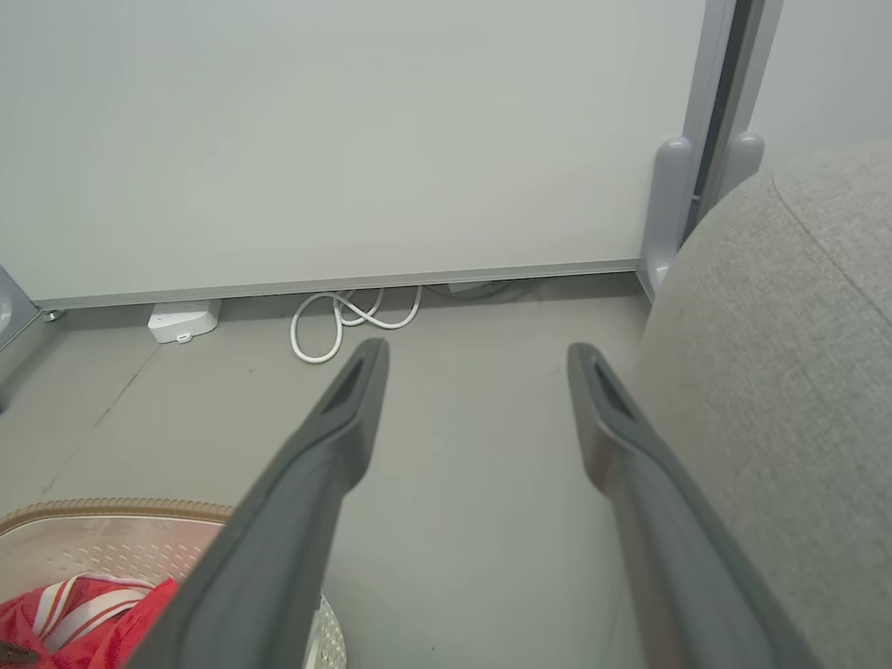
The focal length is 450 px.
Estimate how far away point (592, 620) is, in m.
0.38
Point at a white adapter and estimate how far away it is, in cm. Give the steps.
Pixel: (183, 322)
Edges: (148, 325), (217, 320)
Size in the image = √((217 - 148)² + (325 - 320)²) = 69 px
Actual size ≈ 10.0 cm
Depth = focal length × actual size / size in the image = 450 × 10.0 / 69 = 65.2 cm
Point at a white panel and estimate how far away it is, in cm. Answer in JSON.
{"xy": [308, 139], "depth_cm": 50.9}
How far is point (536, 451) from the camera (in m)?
0.51
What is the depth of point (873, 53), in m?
0.43
